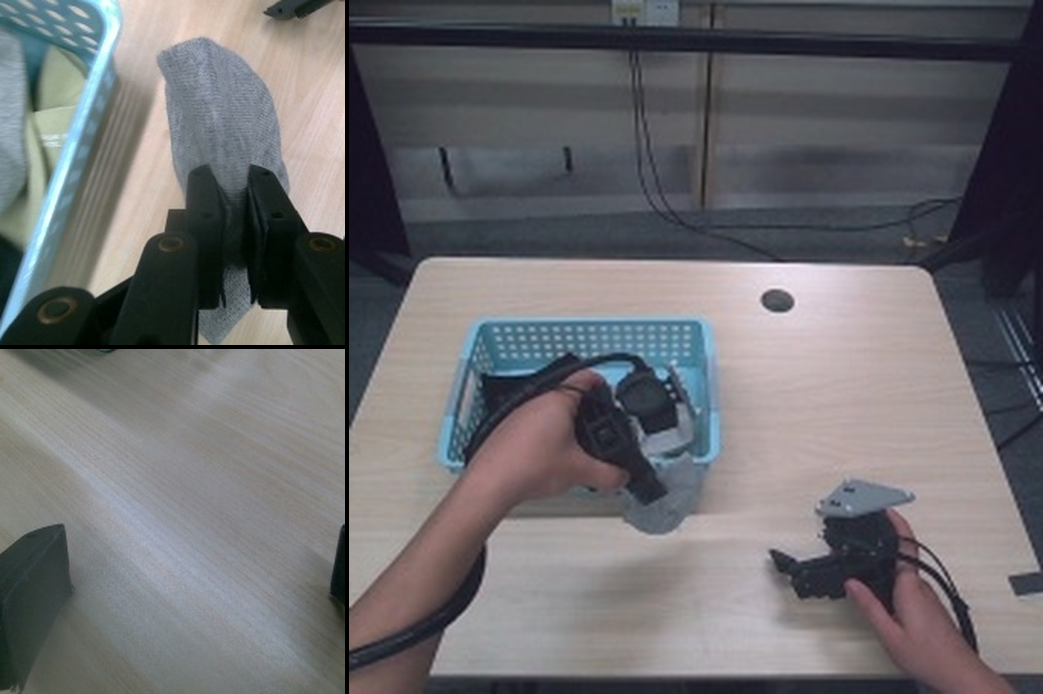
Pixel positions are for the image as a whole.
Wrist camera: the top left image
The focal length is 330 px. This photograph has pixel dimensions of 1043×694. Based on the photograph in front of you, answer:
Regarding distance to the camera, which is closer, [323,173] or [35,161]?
[35,161]

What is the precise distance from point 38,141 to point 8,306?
0.293 ft

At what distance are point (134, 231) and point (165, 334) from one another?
7.20 inches

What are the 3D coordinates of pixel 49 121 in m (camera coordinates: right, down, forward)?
(-0.069, -0.029, 0.194)

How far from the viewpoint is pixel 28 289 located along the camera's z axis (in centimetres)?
14.6

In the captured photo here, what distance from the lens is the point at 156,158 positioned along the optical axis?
9.07 inches

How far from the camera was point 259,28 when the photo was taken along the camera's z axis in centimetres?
23.2

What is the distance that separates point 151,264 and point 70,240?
0.176 metres

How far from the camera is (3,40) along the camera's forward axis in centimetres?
18.5

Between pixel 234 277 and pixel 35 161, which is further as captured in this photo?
pixel 35 161

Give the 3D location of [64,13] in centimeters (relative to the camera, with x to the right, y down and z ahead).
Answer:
(-5.2, -7.7, 16.3)

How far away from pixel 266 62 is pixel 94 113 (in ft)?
0.428

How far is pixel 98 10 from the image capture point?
0.472 feet

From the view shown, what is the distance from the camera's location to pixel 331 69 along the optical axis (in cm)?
23.8

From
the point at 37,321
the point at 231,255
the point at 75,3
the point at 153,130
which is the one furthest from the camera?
the point at 153,130

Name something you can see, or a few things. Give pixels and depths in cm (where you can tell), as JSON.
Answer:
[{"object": "grey sock", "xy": [220, 115]}, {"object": "blue basket wall", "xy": [90, 109], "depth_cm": 14.6}]

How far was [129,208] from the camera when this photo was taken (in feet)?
0.754

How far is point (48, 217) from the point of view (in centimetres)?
14.4
